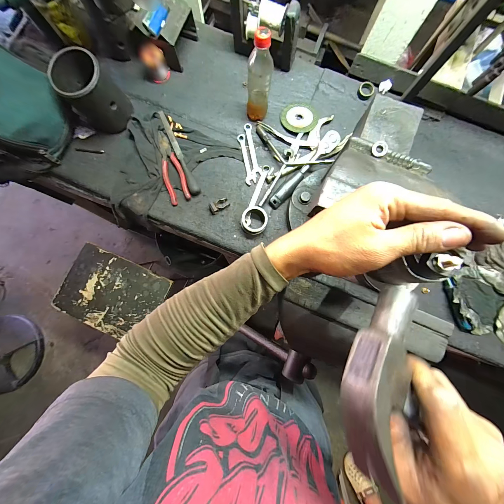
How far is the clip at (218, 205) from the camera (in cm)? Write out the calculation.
Edge pixels: (209, 210), (228, 201)
Actual size across the line of sight ≈ 5.3 cm
Apparent size = √((228 - 209)² + (210 - 201)²) = 21 px
Focal length ≈ 220 px
Depth = focal length × actual size / apparent size = 220 × 5.3 / 21 = 55.5 cm
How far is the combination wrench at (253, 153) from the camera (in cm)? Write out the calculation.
Edge pixels: (247, 123), (256, 180)
Actual size across the line of sight ≈ 15.3 cm
Apparent size = √((256 - 247)² + (180 - 123)²) = 58 px
Depth = focal length × actual size / apparent size = 220 × 15.3 / 58 = 58.0 cm
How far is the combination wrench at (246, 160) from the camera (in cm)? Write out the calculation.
Edge pixels: (241, 134), (251, 185)
Actual size across the line of sight ≈ 13.6 cm
Apparent size = √((251 - 241)² + (185 - 134)²) = 52 px
Depth = focal length × actual size / apparent size = 220 × 13.6 / 52 = 57.5 cm
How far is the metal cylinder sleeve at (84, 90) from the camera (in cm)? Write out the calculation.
Edge pixels: (57, 52), (121, 132)
Actual size across the line of sight ≈ 24.3 cm
Apparent size = √((121 - 57)² + (132 - 52)²) = 102 px
Depth = focal length × actual size / apparent size = 220 × 24.3 / 102 = 52.4 cm
